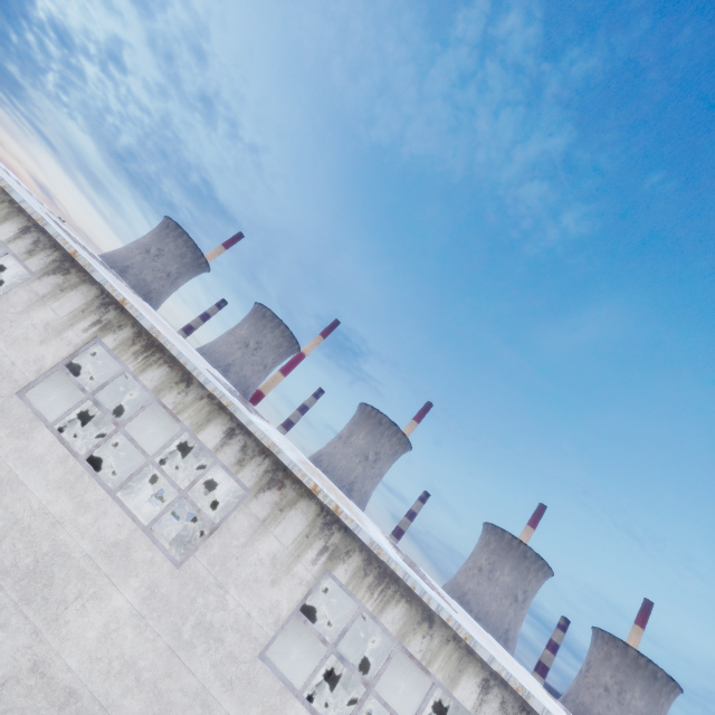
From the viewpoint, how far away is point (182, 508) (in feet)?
104

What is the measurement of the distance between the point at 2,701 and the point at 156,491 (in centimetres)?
1693

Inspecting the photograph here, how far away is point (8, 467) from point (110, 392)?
1828cm

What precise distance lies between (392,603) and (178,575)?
472cm

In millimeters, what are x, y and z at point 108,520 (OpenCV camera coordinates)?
(-5397, 3529, 7762)

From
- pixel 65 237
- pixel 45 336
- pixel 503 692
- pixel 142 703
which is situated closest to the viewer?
pixel 142 703

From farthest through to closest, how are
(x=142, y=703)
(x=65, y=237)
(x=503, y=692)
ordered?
1. (x=65, y=237)
2. (x=503, y=692)
3. (x=142, y=703)

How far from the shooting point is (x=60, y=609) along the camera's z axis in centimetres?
712

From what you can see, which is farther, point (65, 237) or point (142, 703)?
point (65, 237)

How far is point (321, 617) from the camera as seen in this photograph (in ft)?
70.1

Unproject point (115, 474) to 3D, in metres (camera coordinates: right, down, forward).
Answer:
(-15.04, 7.26, 22.23)

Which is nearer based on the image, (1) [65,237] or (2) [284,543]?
(2) [284,543]

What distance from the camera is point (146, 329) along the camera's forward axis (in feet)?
29.2

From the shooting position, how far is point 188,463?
2309 centimetres

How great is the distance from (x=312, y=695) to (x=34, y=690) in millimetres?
18780

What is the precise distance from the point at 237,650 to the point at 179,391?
575cm

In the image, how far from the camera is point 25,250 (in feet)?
31.2

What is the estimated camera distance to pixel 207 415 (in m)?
8.82

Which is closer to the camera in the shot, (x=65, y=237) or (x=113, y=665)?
(x=113, y=665)

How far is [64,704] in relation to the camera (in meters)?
6.67

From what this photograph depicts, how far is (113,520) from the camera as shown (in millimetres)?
7773

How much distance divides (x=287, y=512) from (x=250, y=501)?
90 centimetres

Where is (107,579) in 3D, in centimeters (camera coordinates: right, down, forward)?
(-517, 459, 741)
